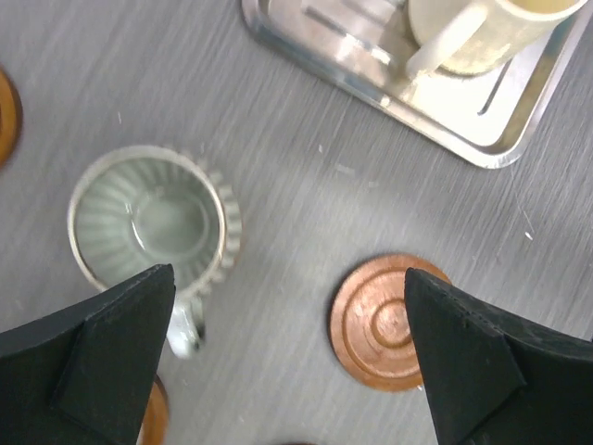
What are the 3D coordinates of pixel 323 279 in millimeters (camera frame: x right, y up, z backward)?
(22, -45, -318)

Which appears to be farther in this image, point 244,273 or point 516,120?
point 516,120

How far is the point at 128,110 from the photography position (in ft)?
0.974

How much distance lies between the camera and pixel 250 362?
31.1cm

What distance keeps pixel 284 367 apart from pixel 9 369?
0.270 metres

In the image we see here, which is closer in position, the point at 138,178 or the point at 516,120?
the point at 138,178

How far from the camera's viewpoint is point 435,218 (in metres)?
0.331

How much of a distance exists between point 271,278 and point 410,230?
11.9 centimetres

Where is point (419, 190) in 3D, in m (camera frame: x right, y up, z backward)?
(0.101, 0.026, -0.329)

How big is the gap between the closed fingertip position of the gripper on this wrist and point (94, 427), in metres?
0.078

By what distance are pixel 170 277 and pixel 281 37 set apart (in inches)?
9.09

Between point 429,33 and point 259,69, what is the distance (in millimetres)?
133

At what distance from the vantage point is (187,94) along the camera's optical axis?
30.3 cm

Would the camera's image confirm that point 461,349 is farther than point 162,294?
No

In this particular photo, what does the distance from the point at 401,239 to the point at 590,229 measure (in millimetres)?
176

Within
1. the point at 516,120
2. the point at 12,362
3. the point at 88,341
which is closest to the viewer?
the point at 12,362

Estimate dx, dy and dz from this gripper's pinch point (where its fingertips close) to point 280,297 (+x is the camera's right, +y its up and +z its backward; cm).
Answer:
(-0.9, -4.0, -16.4)

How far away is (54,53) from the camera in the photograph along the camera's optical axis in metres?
0.289

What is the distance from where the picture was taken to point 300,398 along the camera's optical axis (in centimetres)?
31.6

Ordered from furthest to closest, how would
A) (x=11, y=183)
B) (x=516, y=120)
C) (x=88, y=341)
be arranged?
(x=516, y=120) > (x=11, y=183) > (x=88, y=341)

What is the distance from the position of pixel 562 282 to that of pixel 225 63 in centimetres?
33.8

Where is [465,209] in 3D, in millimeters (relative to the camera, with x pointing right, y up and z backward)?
(141, 11, -335)

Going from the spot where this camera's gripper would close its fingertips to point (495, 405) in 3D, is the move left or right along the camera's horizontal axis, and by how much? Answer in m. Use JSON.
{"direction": "right", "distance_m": 0.044}

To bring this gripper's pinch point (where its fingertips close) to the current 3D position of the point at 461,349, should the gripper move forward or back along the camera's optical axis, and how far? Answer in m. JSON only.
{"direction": "back", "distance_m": 0.051}

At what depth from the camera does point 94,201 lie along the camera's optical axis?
233 millimetres

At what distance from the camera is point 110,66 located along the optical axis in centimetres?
29.5

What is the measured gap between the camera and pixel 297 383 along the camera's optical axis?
0.316 m
